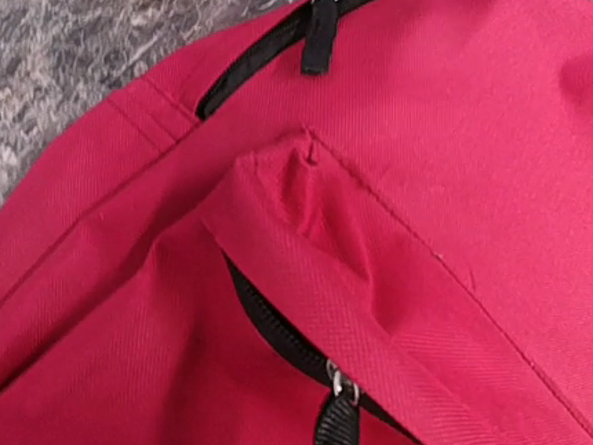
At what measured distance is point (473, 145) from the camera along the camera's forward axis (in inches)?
6.48

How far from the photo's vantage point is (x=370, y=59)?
6.50 inches

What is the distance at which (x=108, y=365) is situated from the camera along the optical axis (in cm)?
12.8

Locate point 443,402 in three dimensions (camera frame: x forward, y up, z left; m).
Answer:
(0.098, -0.041, -0.033)

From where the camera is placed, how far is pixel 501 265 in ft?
0.52

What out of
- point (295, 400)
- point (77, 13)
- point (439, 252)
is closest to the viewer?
point (295, 400)

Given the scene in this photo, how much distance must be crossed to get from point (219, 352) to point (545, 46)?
17.9cm

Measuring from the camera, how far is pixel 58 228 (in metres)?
0.15

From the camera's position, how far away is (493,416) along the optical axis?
135 millimetres

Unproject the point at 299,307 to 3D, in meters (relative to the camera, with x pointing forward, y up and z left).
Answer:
(0.104, -0.019, -0.001)

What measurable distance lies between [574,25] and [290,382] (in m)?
0.19

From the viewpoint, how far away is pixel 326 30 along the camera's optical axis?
165 mm

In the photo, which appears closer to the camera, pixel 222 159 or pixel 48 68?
pixel 222 159

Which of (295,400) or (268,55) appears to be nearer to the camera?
(295,400)

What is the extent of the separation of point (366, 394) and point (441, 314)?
0.185 feet

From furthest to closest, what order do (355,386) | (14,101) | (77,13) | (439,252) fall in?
(77,13) → (14,101) → (439,252) → (355,386)

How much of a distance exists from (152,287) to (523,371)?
0.418 feet

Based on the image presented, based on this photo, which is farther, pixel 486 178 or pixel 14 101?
pixel 14 101

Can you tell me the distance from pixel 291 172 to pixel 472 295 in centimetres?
7.4

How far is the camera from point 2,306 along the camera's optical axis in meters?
0.14

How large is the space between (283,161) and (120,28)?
0.15 metres

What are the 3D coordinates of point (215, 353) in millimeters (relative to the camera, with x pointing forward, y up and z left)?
(132, -37, 24)

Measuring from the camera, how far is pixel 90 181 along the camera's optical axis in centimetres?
16.1
